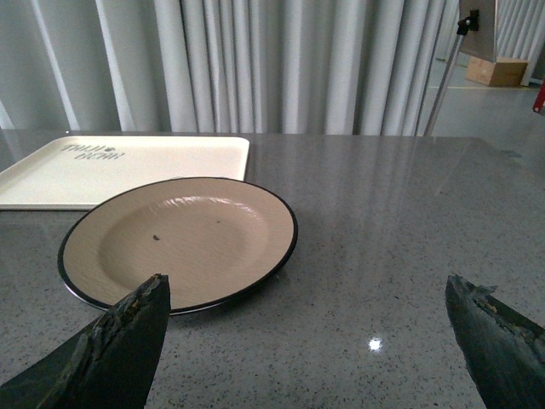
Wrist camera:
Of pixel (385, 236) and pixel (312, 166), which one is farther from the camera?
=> pixel (312, 166)
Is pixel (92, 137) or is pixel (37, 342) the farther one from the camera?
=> pixel (92, 137)
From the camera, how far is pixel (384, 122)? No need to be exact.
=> 74 centimeters
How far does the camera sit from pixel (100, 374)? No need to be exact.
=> 7 centimeters
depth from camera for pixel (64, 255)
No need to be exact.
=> 29 centimeters
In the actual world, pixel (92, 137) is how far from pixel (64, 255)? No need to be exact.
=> 48 centimeters
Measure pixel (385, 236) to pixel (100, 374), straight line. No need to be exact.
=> 38 centimeters
